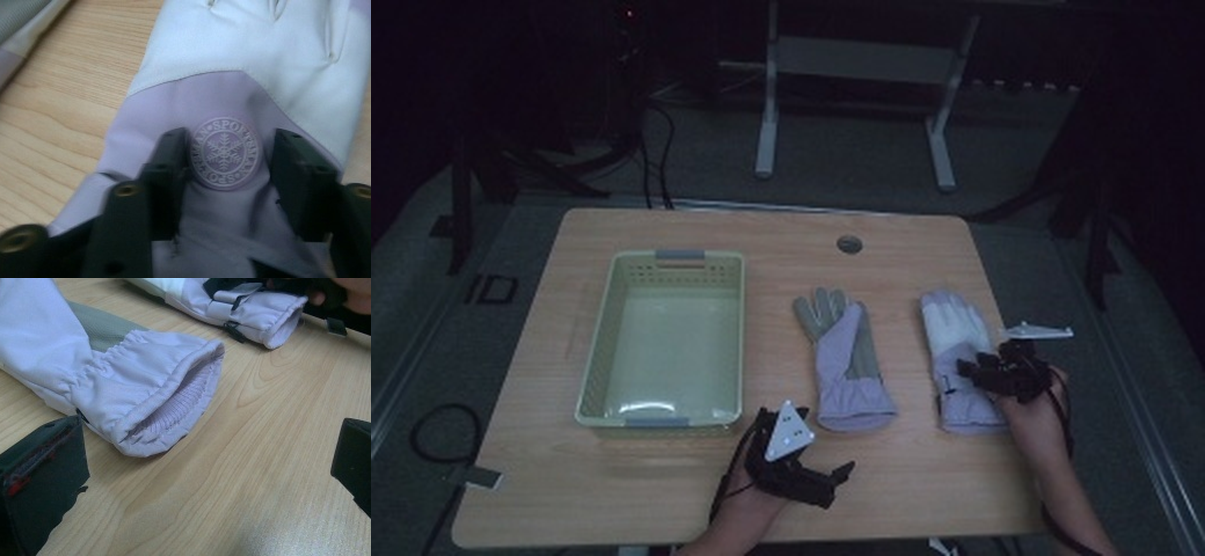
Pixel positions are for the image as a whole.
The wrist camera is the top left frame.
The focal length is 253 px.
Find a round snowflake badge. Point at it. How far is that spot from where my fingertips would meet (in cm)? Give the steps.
Where the fingertips would meet: pixel (224, 153), depth ≈ 11.2 cm
Round snowflake badge: pixel (226, 152), depth ≈ 9.4 cm
Forward = object depth − fingertip depth = 9.4 − 11.2 = -1.8 cm
Right of the fingertips ≈ -0.1 cm
Down from the fingertips ≈ -0.2 cm
Distance = √(forward² + right² + down²) = √((-1.8)² + (-0.1)² + (-0.2)²) = 1.8 cm
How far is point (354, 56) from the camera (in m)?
0.116
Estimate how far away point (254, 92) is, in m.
0.103
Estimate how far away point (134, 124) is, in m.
0.107
